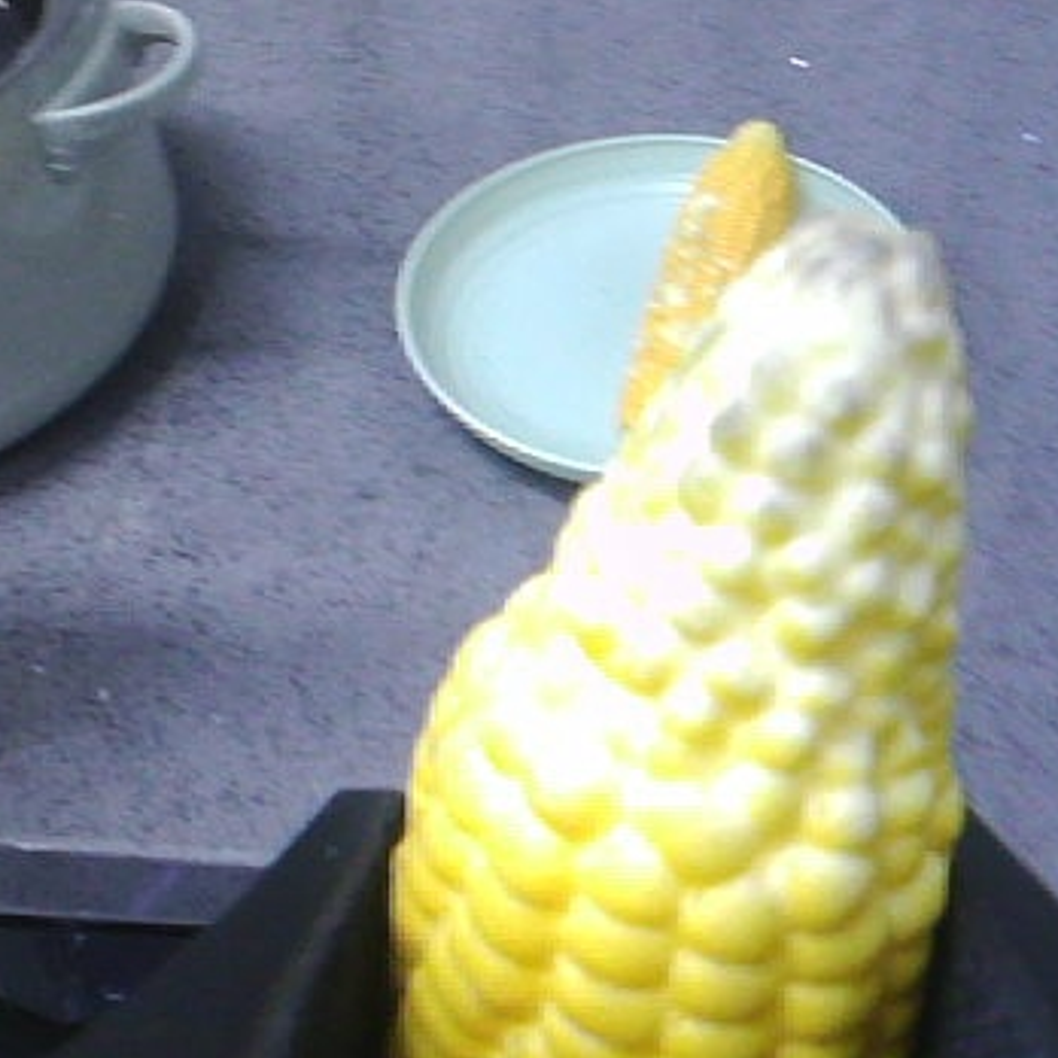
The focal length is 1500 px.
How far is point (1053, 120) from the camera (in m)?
0.69
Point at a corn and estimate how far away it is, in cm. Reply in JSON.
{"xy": [691, 804], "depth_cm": 9.1}
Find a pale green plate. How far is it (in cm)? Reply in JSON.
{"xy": [527, 278], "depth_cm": 59.9}
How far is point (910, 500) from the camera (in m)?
0.09
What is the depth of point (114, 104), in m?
0.47
